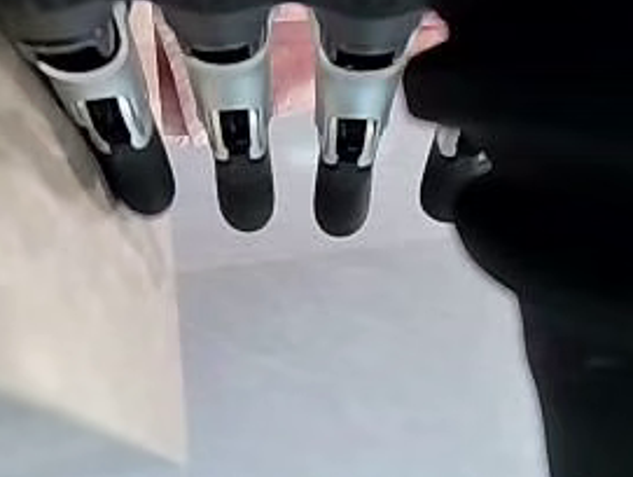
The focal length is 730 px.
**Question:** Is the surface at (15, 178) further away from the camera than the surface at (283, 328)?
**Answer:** nope

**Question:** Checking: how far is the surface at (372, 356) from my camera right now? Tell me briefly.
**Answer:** Depth: 119.1 cm.

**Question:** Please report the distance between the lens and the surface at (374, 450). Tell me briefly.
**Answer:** The surface at (374, 450) sits about 113.7 cm away.

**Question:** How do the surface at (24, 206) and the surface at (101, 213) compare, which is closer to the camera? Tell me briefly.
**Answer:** Should be the surface at (24, 206).

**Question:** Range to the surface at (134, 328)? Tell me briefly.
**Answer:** Depth: 14.5 cm.

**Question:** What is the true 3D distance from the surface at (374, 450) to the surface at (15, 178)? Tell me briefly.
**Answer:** Approximately 110.7 cm.

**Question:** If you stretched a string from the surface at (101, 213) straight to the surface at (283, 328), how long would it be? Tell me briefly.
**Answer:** Looks like 108.7 cm.

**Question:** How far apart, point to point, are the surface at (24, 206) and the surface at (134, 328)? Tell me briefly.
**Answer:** ~5.3 cm

